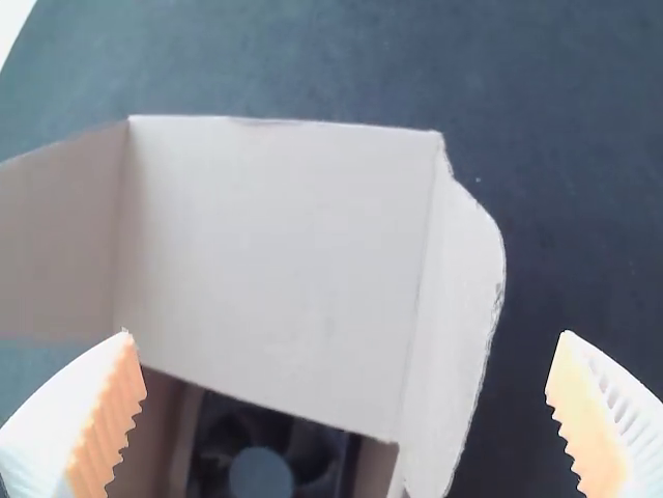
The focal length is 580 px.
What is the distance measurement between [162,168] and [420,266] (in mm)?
135

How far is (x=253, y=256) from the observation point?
0.250 meters

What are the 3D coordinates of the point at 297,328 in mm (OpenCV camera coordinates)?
(-18, 29, 243)

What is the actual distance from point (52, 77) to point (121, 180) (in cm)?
35.9

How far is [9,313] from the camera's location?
21.4 centimetres

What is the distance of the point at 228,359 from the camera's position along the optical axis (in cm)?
25.5

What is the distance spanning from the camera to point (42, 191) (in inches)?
8.96

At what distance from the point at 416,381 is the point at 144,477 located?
0.684 feet

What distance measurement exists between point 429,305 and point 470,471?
0.142 metres

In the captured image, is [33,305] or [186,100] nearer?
[33,305]

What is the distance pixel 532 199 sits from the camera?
33.1cm

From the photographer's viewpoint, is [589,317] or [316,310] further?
[589,317]

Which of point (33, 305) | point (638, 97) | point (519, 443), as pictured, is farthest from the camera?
point (638, 97)

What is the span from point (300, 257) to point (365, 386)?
6.1cm

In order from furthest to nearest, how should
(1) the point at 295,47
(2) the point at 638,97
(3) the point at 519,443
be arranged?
(1) the point at 295,47
(2) the point at 638,97
(3) the point at 519,443

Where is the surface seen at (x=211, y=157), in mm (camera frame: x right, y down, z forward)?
(-59, -49, 257)

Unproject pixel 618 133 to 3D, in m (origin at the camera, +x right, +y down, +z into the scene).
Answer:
(0.183, -0.084, 0.324)

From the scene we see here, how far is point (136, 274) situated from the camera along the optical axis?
27.3 centimetres

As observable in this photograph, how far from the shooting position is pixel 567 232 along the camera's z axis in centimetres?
31.9

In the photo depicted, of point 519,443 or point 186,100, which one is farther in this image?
point 186,100

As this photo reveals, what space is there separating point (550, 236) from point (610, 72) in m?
0.135

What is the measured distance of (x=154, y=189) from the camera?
268mm

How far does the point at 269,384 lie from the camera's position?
248mm
